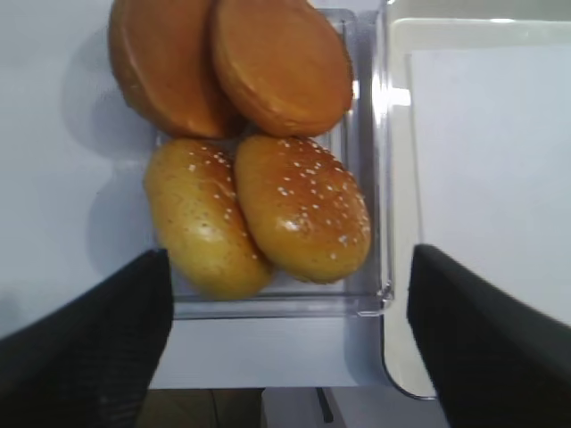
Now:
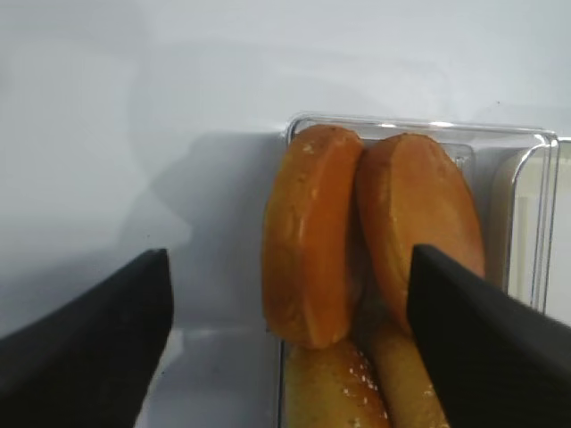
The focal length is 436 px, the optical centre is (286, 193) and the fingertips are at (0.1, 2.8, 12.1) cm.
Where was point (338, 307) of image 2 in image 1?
[192, 100]
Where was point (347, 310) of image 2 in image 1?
[212, 115]
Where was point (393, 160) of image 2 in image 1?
out of view
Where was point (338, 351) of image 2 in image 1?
[199, 141]
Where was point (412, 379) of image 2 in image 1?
[252, 155]
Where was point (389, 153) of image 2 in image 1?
out of view
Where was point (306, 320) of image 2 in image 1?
[140, 79]
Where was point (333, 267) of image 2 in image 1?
[181, 59]
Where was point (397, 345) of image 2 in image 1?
[250, 138]
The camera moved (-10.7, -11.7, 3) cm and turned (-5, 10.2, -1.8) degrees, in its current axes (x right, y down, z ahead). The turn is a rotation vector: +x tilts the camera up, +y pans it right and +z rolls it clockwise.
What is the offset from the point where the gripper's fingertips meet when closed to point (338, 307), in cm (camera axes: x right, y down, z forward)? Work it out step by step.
Match in image 1: (192, 100)
Lens distortion: small
Corrected for the turn = (192, 100) rotated by (5, -10.2, 1.8) degrees = (107, 48)
Disparity in y = 48 - 307 = -259 px
Pixels from centre = 48 - 193 = -145 px
Depth = (focal length * move down - pixels from centre * move ahead) / disparity = (436 * (-11.7) - (-145) * 3) / (-259) = (-5101.2 - (-435)) / (-259) = -4666.2 / (-259) = 18.0 cm
Right of the camera = (x - centre x) * depth / focal length = (338 - 286) * 18.0 / 436 = 2.1 cm
Down from the camera = (y - centre y) * depth / focal length = (307 - 193) * 18.0 / 436 = 4.7 cm
Offset = (right, down, depth) - fingertips = (2.1, 4.7, 18.0) - (0.1, 2.8, 12.1) = (2.0, 1.9, 5.9) cm
If I closed now, would that point be between the fingertips? no
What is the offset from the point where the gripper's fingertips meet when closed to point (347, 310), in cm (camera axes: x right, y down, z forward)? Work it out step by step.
Match in image 1: (212, 115)
Lens distortion: small
Corrected for the turn = (212, 115) rotated by (5, -10.2, 1.8) degrees = (130, 66)
Disparity in y = 66 - 310 = -244 px
Pixels from centre = 66 - 193 = -127 px
Depth = (focal length * move down - pixels from centre * move ahead) / disparity = (436 * (-11.7) - (-127) * 3) / (-244) = (-5101.2 - (-381)) / (-244) = -4720.2 / (-244) = 19.3 cm
Right of the camera = (x - centre x) * depth / focal length = (347 - 286) * 19.3 / 436 = 2.7 cm
Down from the camera = (y - centre y) * depth / focal length = (310 - 193) * 19.3 / 436 = 5.2 cm
Offset = (right, down, depth) - fingertips = (2.7, 5.2, 19.3) - (0.1, 2.8, 12.1) = (2.6, 2.4, 7.2) cm
If I closed now, would that point be between the fingertips? no
